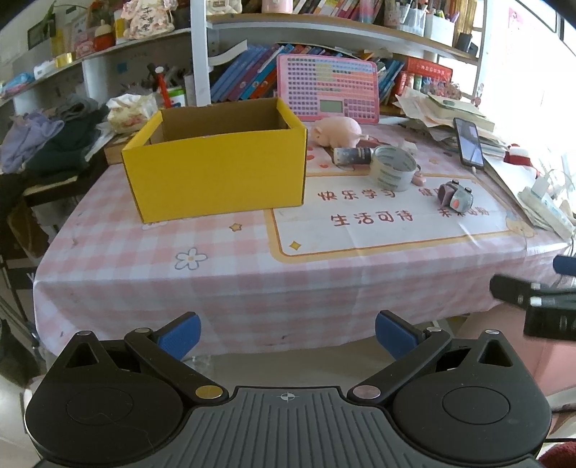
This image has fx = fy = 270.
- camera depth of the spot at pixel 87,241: 32.2 centimetres
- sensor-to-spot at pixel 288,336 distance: 38.0 centimetres
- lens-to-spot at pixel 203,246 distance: 32.2 centimetres
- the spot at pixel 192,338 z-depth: 12.2 centimetres
